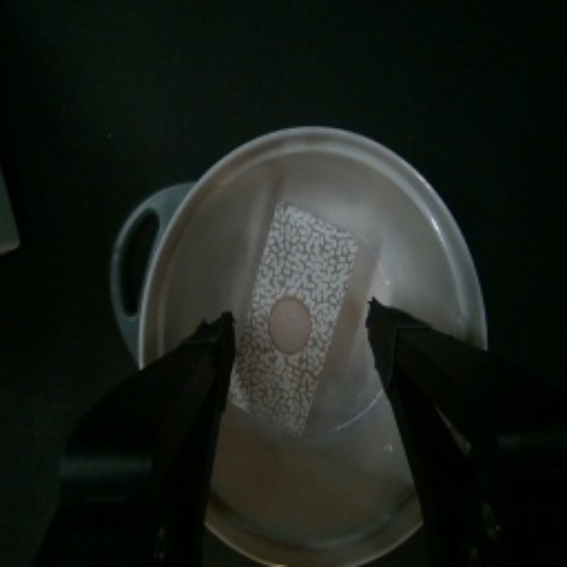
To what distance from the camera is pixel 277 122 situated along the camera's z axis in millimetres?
160

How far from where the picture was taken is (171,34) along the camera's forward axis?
160 millimetres

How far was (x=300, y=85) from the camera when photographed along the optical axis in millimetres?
158

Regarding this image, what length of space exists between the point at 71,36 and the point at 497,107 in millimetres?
198

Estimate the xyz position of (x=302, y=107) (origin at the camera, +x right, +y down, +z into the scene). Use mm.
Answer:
(8, -60, 159)

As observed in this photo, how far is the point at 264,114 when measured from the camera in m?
0.160

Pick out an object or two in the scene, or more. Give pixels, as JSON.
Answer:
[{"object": "white pot", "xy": [204, 275]}, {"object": "white perforated spatula", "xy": [300, 311]}]

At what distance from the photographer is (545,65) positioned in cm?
15.0

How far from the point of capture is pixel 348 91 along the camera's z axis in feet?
0.514

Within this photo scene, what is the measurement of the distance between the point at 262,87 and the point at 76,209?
10.1 cm

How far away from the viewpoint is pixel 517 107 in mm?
152

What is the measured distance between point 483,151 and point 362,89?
0.059 metres

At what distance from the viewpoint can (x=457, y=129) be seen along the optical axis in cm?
15.5

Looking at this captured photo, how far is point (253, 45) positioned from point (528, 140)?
0.127m

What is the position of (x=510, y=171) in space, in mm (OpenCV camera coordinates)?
(101, -37, 155)
